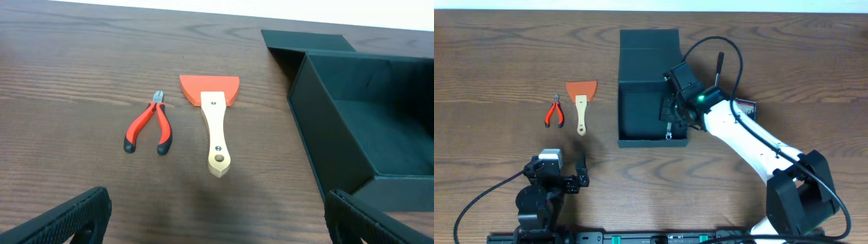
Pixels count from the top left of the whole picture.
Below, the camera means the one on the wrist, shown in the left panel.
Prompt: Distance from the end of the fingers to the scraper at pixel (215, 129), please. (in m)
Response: 0.175 metres.

